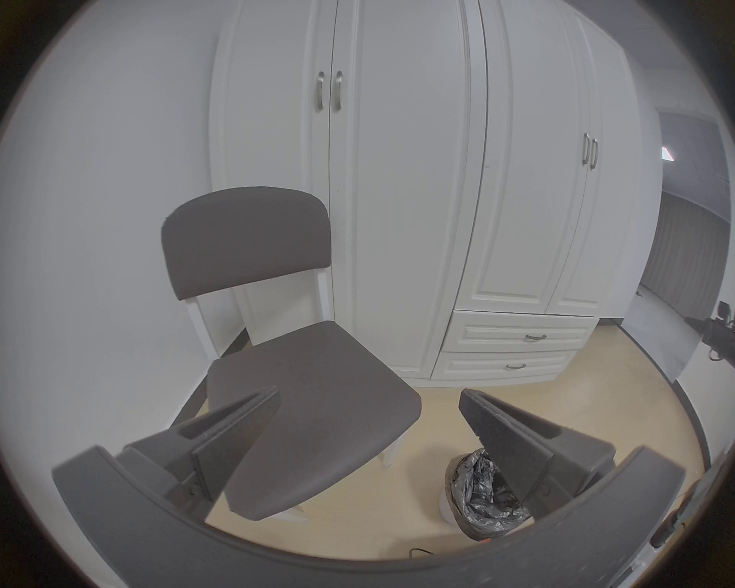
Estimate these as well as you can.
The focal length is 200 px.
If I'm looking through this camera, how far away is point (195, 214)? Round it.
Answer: ~29cm
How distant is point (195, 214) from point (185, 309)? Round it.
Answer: ~55cm
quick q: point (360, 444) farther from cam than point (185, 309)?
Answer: No
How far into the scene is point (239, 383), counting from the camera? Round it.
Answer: ~36cm
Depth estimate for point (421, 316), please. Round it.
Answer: ~65cm
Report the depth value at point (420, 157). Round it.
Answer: ~43cm
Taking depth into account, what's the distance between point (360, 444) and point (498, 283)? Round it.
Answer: ~60cm
